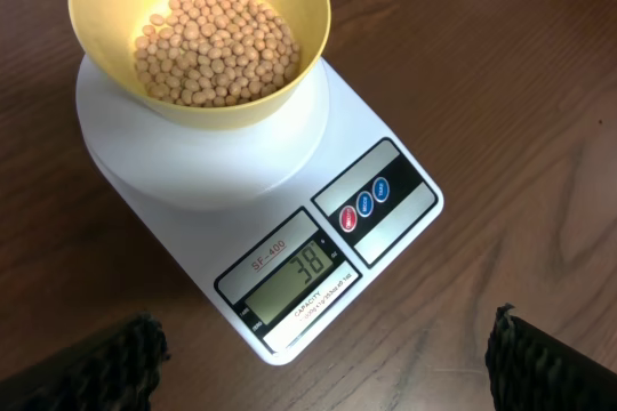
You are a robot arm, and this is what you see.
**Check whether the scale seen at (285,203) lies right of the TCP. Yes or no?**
No

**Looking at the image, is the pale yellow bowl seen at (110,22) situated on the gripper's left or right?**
left

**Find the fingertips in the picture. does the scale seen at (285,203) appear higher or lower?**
Higher

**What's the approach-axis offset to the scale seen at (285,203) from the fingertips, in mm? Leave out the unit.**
125

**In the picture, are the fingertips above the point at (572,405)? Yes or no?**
Yes

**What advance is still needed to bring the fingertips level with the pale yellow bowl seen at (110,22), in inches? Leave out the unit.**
5.3

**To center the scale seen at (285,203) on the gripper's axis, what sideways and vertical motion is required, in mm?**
left by 26 / down by 22

